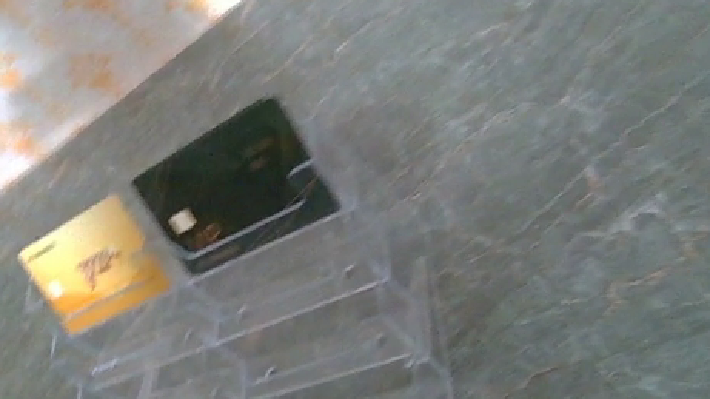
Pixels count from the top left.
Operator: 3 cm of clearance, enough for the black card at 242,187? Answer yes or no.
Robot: no
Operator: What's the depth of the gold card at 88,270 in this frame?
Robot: 31.9 cm
